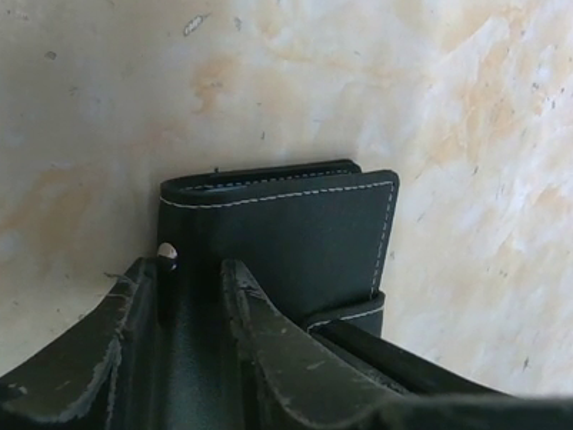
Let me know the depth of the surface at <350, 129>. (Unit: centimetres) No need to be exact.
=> 19 cm.
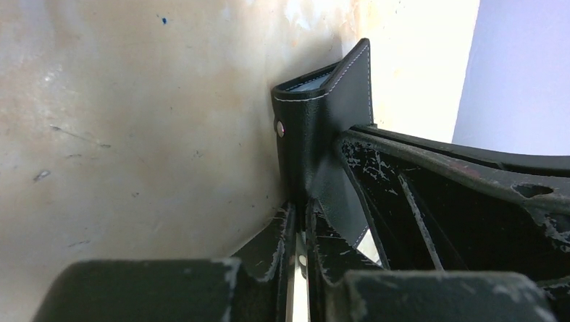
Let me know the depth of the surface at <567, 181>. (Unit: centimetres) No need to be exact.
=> 8 cm.
